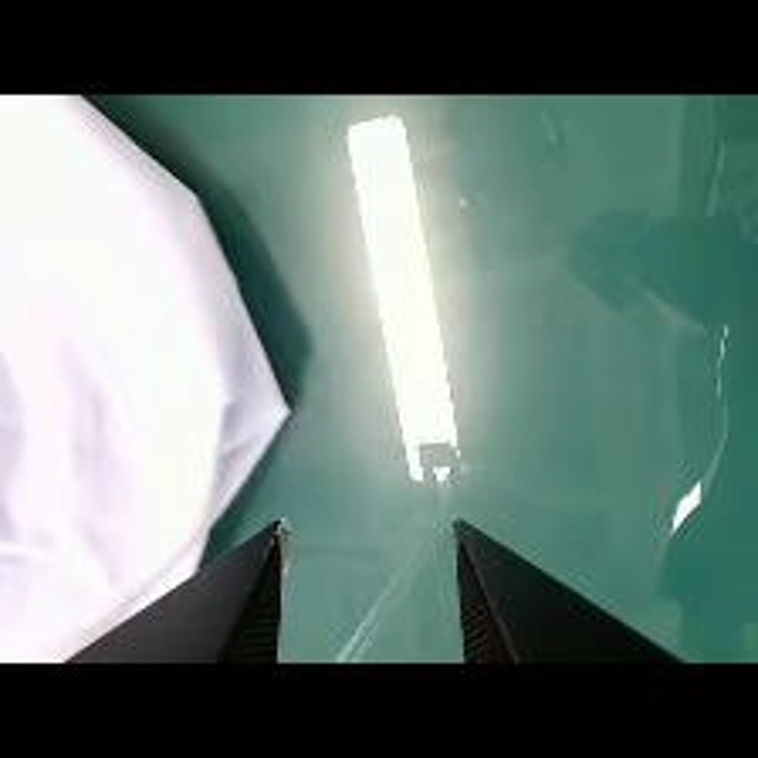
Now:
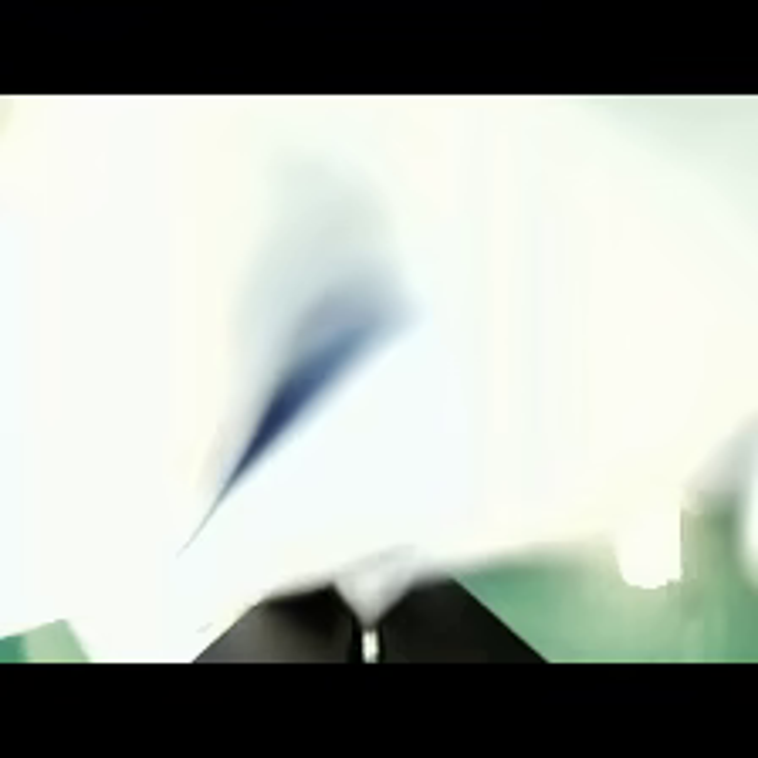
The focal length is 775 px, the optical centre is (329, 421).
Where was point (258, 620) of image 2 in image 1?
on the gripper
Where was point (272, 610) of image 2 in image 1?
on the gripper
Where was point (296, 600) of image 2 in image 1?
on the gripper
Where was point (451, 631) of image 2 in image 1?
on the gripper
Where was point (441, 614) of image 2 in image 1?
on the gripper
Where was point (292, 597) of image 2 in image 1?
on the gripper
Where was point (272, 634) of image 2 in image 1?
on the gripper
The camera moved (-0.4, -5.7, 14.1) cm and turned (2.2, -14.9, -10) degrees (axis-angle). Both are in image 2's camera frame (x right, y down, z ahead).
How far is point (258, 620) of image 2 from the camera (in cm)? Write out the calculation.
Match in image 1: it moves with the camera, so can't triangulate
Estimated depth: about 11.7 cm
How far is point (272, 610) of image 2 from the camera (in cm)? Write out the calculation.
Match in image 1: it moves with the camera, so can't triangulate
Estimated depth: about 12.0 cm
